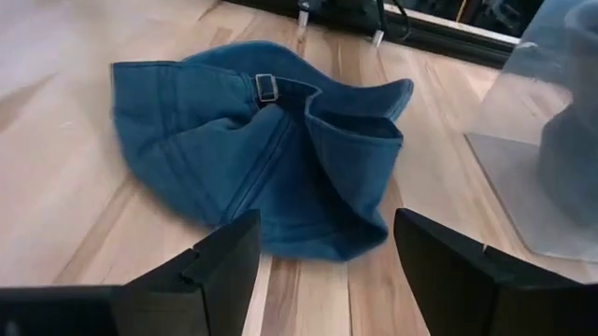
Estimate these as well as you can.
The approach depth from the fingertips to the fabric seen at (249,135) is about 3.5 inches.
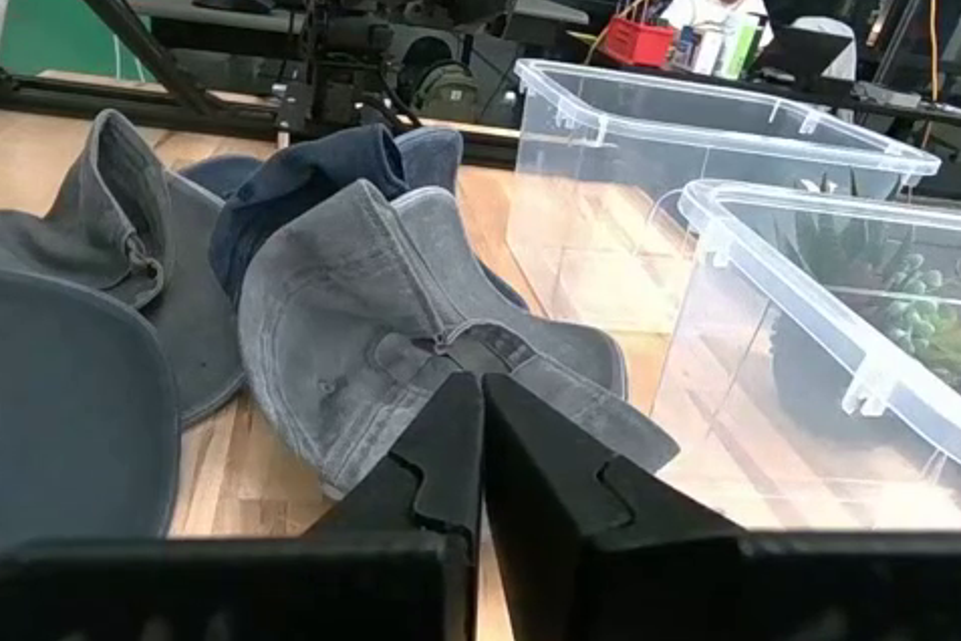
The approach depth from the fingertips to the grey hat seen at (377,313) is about 7.8 inches.
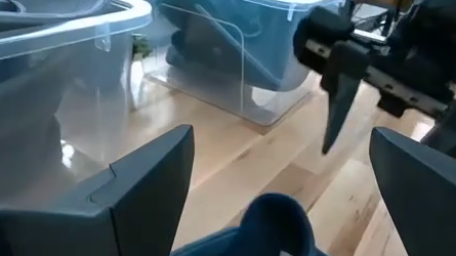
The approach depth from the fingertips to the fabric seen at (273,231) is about 2.0 inches.
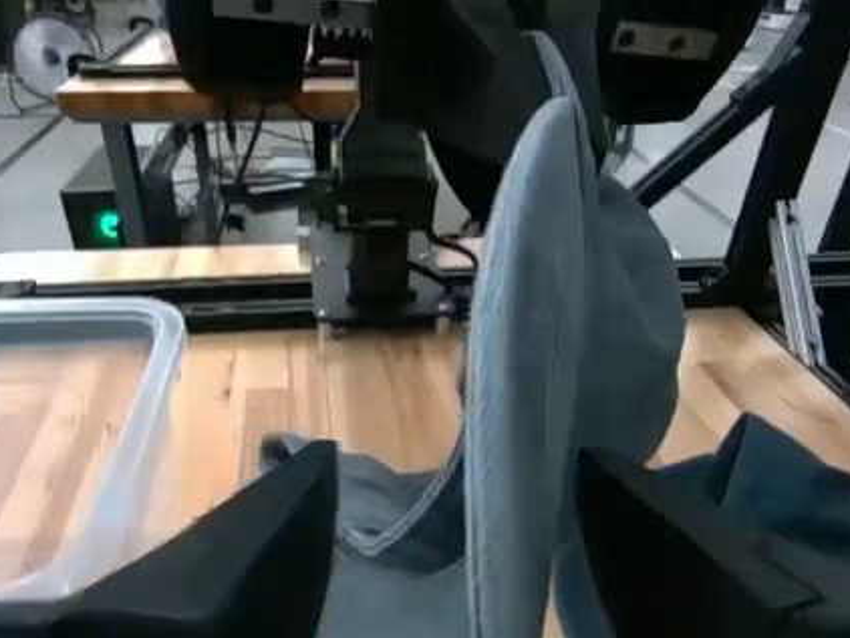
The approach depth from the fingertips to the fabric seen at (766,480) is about 9.5 inches.
